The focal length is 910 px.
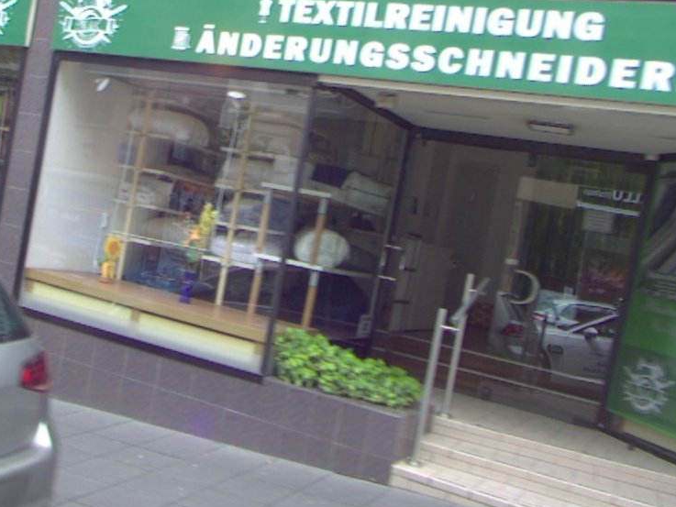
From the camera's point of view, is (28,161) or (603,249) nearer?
(28,161)

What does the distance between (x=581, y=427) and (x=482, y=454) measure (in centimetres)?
159

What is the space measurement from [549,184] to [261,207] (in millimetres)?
5541

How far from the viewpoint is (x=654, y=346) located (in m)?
7.31

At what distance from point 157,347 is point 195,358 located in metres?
0.34

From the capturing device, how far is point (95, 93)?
7.65 metres

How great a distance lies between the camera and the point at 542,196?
12.4m

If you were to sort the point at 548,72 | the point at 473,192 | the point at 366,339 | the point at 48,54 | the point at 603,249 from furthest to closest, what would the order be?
1. the point at 473,192
2. the point at 603,249
3. the point at 366,339
4. the point at 48,54
5. the point at 548,72

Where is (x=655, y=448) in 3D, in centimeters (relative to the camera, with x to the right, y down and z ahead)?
(223, 136, 701)

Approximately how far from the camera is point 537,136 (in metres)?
7.59

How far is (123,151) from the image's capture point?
8.17 meters

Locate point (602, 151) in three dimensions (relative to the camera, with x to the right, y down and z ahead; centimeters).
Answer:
(207, -79, 779)

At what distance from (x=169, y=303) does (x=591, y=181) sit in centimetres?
687

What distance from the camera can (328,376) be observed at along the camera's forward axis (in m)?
6.28

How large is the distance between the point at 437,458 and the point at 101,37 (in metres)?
3.93

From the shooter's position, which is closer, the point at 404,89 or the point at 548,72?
the point at 548,72

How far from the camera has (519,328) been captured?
1242 cm

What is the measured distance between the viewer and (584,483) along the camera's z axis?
6.23m

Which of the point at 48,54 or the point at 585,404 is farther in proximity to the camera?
the point at 585,404

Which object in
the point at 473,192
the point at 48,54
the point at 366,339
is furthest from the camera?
the point at 473,192

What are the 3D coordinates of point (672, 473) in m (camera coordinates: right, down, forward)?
(2.17, 1.41, 6.50)

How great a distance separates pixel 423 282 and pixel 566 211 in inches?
120

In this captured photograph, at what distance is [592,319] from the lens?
38.3ft
